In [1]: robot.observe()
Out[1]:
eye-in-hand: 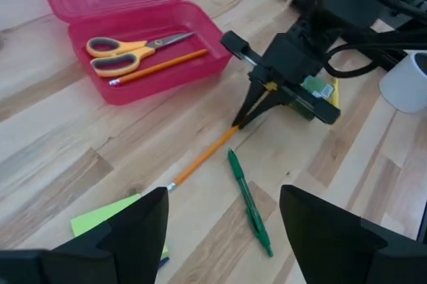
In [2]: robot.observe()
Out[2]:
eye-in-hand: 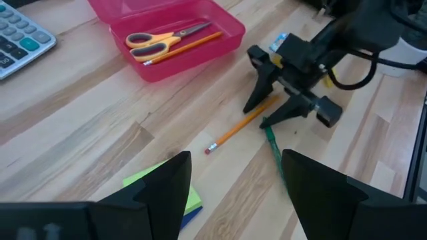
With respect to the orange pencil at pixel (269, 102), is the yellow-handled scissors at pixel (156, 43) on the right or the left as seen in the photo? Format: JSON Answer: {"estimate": "left"}
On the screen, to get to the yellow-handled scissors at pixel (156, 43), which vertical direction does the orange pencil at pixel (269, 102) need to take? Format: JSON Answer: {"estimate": "up"}
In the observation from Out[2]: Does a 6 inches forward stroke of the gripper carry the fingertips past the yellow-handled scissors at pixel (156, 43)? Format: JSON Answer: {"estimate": false}
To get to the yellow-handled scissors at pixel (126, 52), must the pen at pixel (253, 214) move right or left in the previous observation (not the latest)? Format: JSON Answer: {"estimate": "left"}
